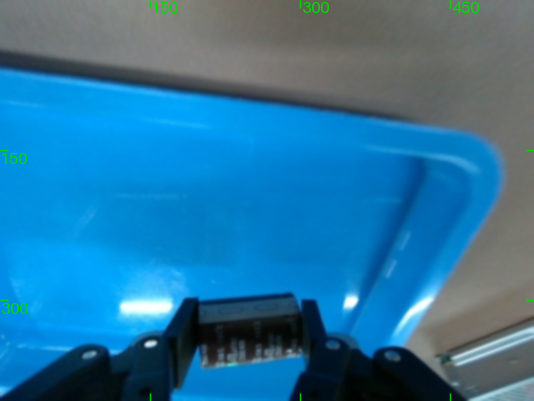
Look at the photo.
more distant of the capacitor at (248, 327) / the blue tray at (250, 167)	the blue tray
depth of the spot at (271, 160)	18.1 centimetres
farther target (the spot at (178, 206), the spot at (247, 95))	the spot at (178, 206)
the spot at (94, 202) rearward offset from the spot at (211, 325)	5.4 centimetres
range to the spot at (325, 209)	20.1 centimetres
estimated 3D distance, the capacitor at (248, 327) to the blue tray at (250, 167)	8.6 centimetres
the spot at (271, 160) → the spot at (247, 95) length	3.7 centimetres
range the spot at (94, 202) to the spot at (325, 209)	14.1 centimetres
